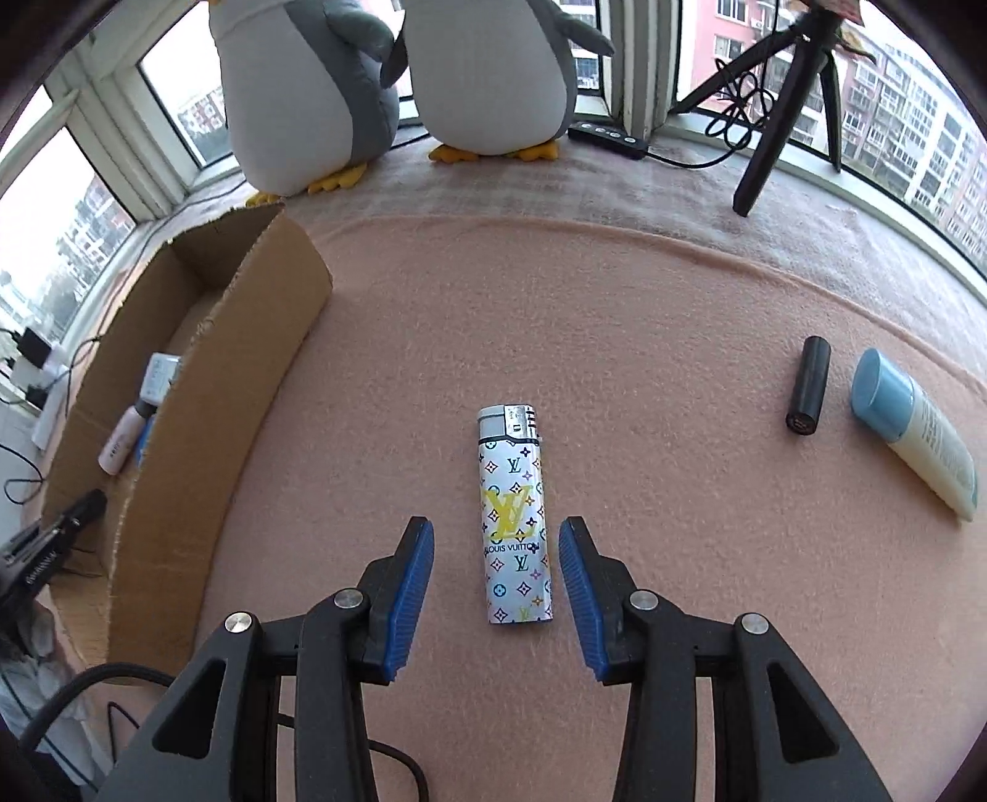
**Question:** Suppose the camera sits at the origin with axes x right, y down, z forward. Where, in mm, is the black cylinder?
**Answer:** [150, -28, 132]

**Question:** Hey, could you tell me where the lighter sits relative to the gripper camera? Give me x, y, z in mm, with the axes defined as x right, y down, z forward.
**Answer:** [6, 23, 132]

